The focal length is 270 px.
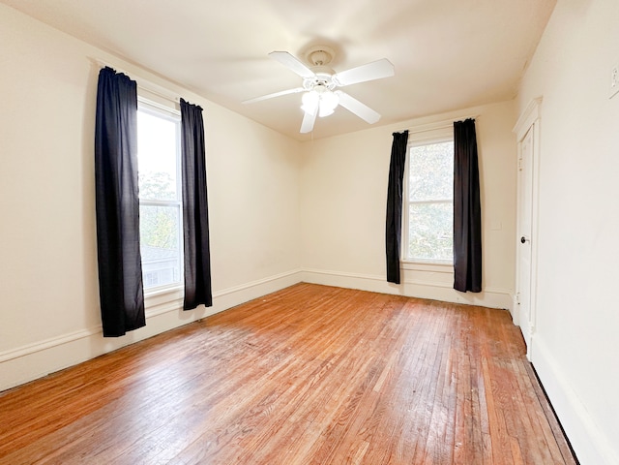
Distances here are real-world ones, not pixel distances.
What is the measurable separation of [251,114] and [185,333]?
2.95 metres

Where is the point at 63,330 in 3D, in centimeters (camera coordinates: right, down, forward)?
(-200, 80, 220)

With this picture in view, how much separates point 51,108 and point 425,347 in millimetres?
3761

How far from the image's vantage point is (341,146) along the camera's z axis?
471 cm

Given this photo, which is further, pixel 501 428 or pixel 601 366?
pixel 501 428

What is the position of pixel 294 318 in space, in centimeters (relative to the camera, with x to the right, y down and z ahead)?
(-18, 105, 331)

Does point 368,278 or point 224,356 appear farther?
point 368,278

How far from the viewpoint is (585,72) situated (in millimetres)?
1468

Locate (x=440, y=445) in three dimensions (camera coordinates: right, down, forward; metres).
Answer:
(0.69, 1.12, 1.43)

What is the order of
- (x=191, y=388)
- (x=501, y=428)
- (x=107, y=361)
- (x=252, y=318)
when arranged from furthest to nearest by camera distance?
(x=252, y=318)
(x=107, y=361)
(x=191, y=388)
(x=501, y=428)

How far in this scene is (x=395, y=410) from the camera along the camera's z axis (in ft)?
5.59

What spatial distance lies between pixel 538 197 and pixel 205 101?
3.62 meters

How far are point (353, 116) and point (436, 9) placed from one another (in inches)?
77.7

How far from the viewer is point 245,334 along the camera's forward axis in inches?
112

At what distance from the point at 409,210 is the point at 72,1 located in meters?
4.13

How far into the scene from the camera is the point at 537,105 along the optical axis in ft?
7.35

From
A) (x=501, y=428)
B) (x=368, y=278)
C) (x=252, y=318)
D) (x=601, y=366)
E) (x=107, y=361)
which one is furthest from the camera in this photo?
(x=368, y=278)

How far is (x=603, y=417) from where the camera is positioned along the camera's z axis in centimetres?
121

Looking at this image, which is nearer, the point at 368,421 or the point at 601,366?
the point at 601,366

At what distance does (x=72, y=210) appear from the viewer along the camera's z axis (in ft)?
7.39

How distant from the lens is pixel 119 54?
2.45m

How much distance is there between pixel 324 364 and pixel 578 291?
1.75 m

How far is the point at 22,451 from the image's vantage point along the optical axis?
1.40m
